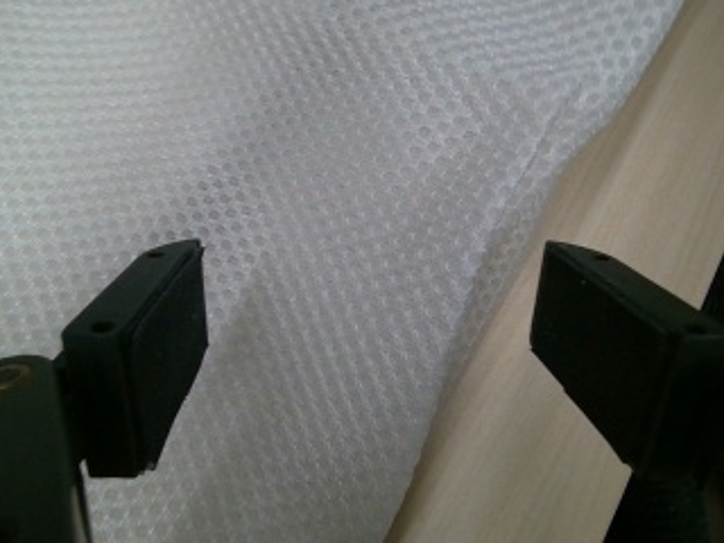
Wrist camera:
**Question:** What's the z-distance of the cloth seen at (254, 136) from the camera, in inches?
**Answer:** 5.5 in.

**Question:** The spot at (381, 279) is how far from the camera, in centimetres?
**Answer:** 13.3 cm.

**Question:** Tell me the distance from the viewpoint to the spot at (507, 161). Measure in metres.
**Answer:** 0.147 m.

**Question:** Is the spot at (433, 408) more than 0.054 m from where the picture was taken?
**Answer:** Yes.

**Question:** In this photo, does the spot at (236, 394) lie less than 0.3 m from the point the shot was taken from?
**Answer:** Yes.

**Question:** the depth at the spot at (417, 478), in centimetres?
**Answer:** 12.6 cm.

